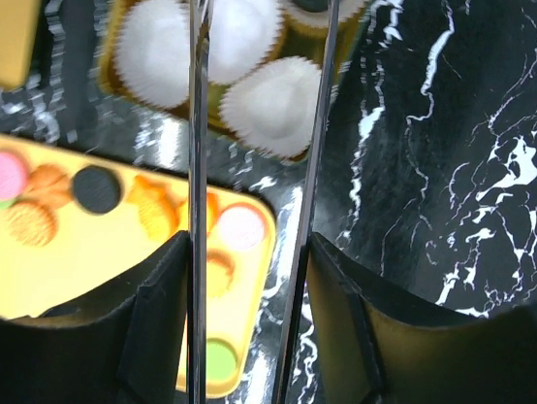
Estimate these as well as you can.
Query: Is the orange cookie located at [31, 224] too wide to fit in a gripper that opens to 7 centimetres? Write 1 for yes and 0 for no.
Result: 0
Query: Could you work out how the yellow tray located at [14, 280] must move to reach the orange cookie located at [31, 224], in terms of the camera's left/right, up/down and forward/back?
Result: 3.8 centimetres to the right, 6.2 centimetres up, 3.3 centimetres back.
